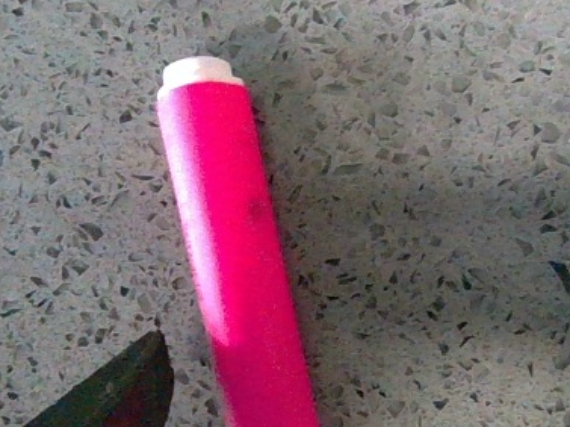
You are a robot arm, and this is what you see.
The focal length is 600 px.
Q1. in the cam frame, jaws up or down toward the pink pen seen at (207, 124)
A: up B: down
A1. A

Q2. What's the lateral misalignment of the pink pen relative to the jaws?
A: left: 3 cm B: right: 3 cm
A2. A

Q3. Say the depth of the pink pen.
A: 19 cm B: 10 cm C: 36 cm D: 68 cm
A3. B

